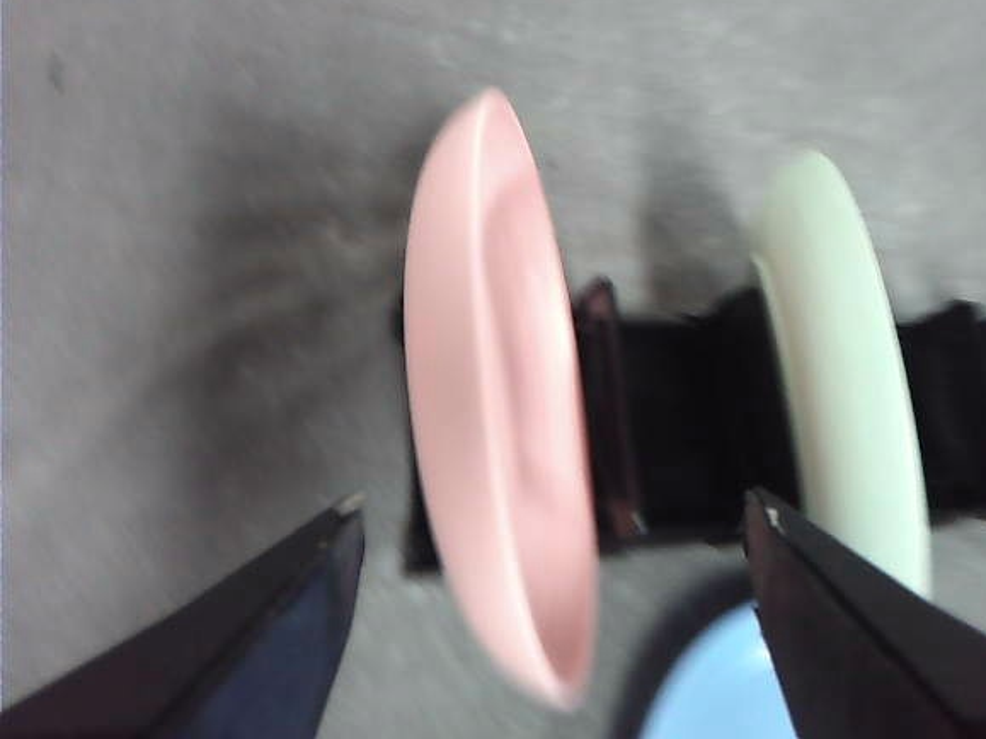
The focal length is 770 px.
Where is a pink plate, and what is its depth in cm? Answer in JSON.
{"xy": [498, 401], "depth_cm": 19.3}
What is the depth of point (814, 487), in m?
0.28
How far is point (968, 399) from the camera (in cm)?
42.5
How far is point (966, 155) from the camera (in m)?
0.58
